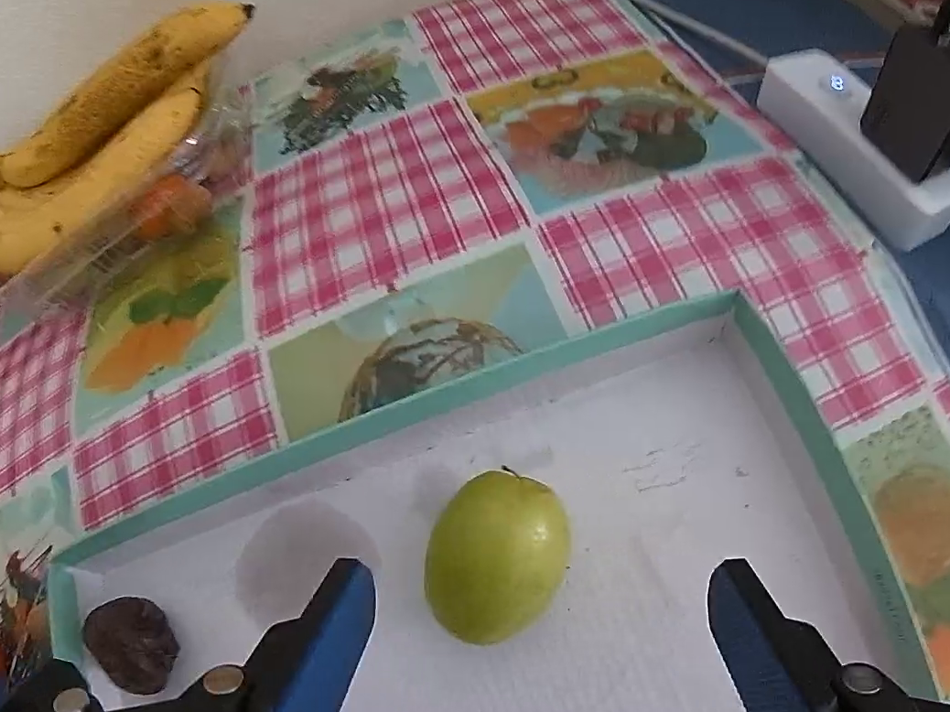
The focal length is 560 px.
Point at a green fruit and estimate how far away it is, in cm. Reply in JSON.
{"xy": [496, 562], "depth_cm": 14.9}
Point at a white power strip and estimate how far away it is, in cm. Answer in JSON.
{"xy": [812, 95], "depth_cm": 21.7}
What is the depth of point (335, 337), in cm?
21.2
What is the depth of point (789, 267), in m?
0.20
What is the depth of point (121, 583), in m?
0.18
